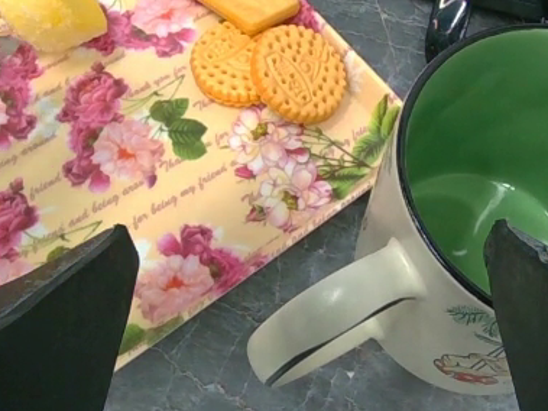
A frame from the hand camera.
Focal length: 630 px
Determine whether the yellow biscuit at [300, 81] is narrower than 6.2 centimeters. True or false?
true
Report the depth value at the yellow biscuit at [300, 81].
~28.9 centimeters
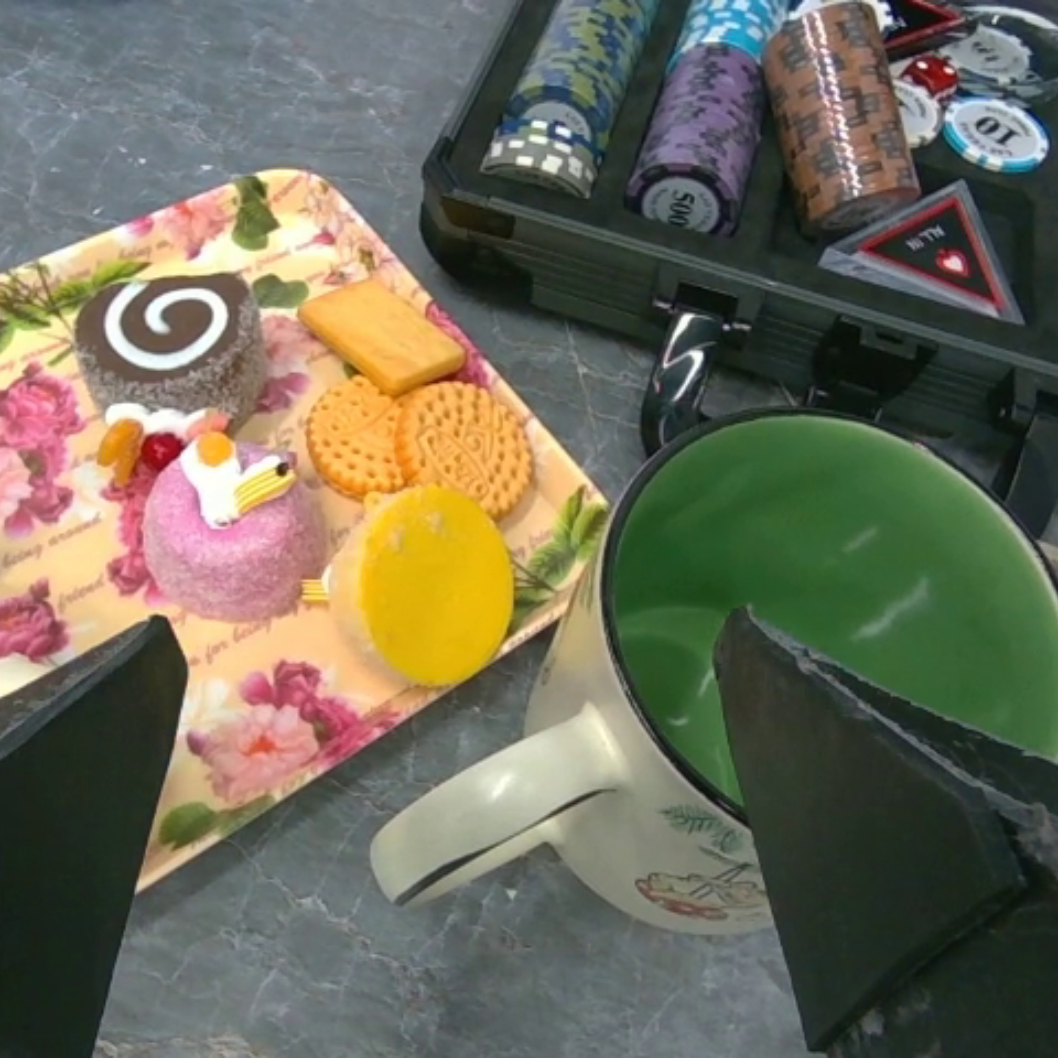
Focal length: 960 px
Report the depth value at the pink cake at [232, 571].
~27.3 centimeters
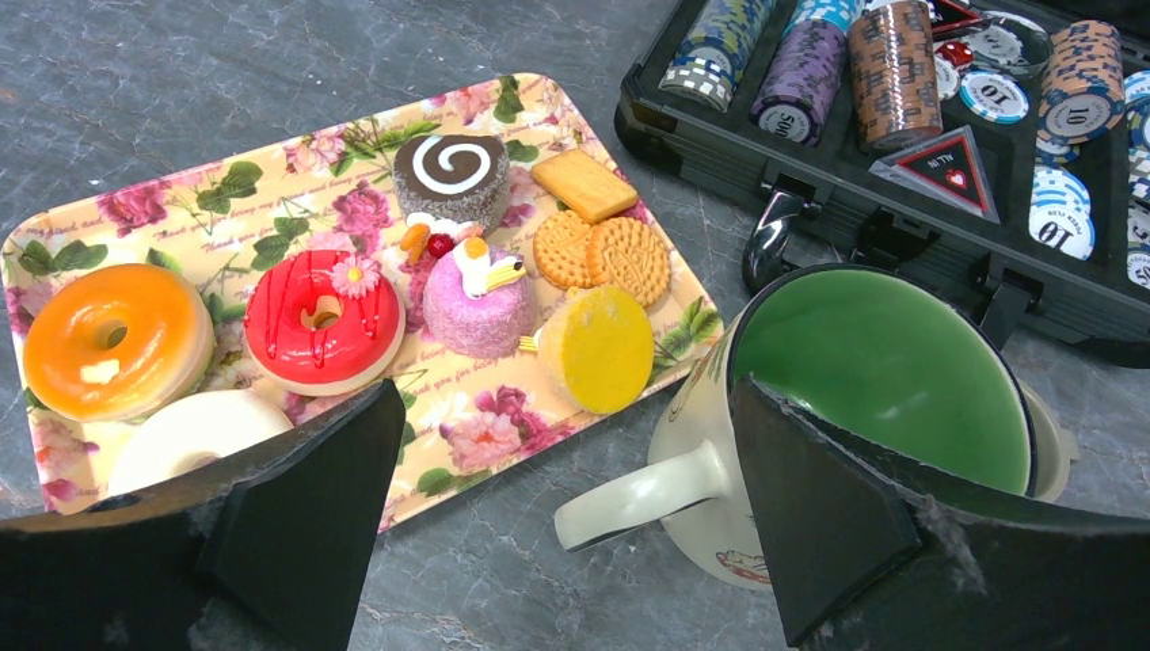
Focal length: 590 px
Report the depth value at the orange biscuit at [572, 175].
~32.2 centimeters
